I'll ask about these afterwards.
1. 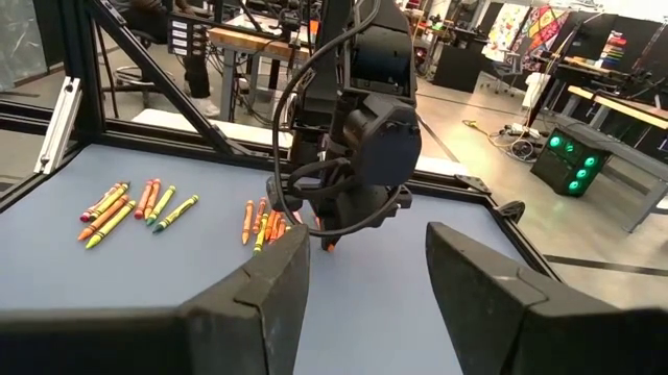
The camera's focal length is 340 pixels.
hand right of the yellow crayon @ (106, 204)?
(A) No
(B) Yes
(B) Yes
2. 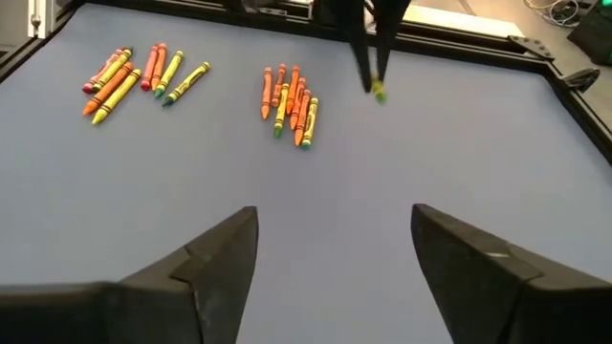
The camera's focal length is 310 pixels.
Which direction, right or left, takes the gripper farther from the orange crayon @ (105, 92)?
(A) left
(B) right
(B) right
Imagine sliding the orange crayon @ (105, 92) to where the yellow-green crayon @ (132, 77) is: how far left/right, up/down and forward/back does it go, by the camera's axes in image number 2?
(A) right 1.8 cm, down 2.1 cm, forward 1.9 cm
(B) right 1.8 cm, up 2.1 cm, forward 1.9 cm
(B) right 1.8 cm, up 2.1 cm, forward 1.9 cm
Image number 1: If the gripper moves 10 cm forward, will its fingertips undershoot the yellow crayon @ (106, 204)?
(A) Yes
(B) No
(A) Yes
